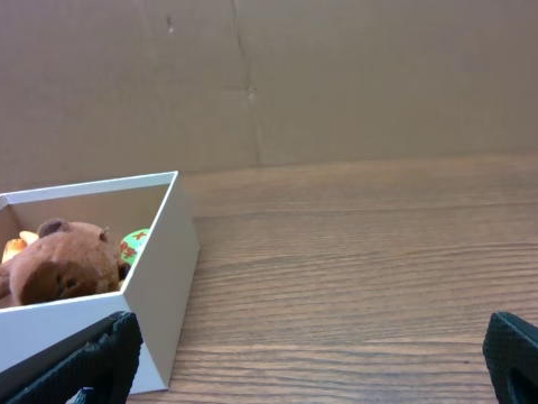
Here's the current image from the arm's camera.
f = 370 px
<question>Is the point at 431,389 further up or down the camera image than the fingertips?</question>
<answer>In the camera image, the point at 431,389 appears further down.</answer>
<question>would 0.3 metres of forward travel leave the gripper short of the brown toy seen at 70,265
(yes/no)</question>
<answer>No.</answer>
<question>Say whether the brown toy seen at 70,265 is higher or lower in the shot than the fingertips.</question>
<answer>In the shot, the brown toy seen at 70,265 appears higher than the fingertips.</answer>
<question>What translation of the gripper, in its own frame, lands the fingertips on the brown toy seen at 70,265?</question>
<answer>Move the gripper 16.0 centimetres to the left, 6.9 centimetres down and 12.9 centimetres forward.</answer>
